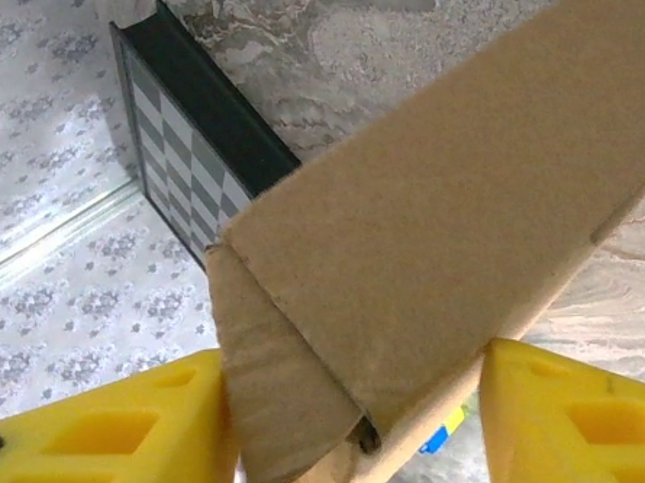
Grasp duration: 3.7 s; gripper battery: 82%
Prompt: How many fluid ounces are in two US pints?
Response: 32 fluid ounces

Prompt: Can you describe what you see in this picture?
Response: I see a long brown cardboard package between my yellow gripper fingers, with a dark-edged checkered case behind it, a marbled surface, and a pale surface with a floral print.

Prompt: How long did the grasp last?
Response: 3.7 seconds

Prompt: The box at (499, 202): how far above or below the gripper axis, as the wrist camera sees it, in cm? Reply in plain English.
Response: Shift 2.4 centimetres up to line up.

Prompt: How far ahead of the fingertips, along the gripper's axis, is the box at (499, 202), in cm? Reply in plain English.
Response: Around 1.5 centimetres to go.

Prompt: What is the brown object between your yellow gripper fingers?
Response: It is a piece of brown cardboard packaging, like a long cardboard box.

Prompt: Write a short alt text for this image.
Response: A yellow gripper around a brown cardboard package, with a checkered board-like case leaning against a floral-patterned surface.

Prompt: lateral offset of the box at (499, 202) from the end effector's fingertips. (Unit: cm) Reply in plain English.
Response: Looks like 2.4 centimetres right.

